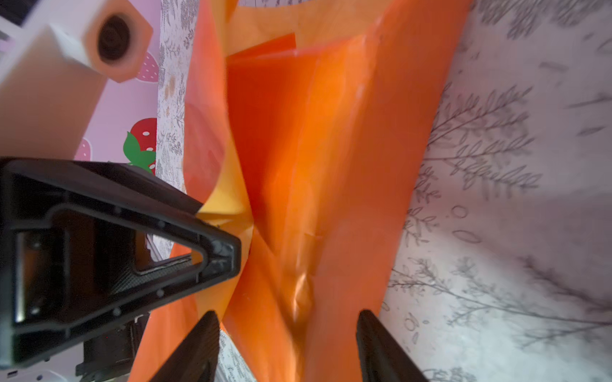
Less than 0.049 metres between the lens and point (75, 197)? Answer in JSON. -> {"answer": false}
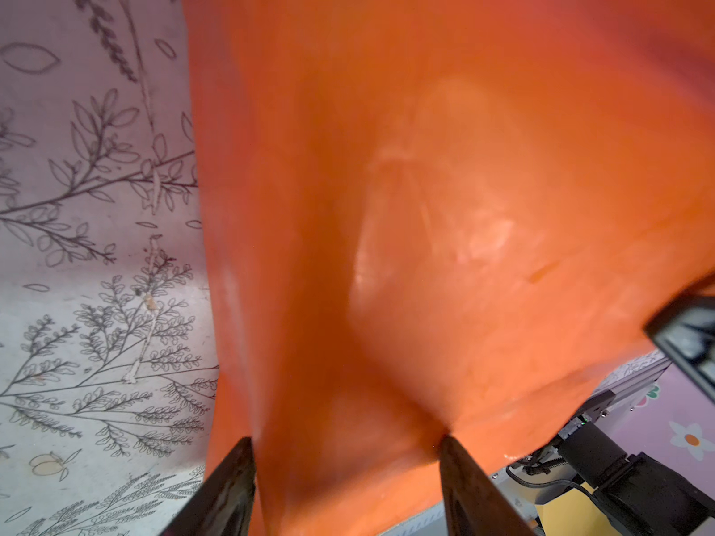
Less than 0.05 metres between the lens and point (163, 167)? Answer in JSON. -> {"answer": false}
